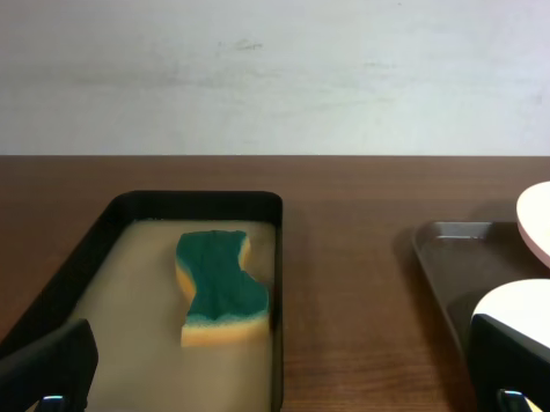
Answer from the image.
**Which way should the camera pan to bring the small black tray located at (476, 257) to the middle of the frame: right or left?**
Right.

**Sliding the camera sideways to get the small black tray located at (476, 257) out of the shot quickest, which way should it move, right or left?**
Left.

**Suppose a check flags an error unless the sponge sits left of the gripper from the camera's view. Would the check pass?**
Yes.

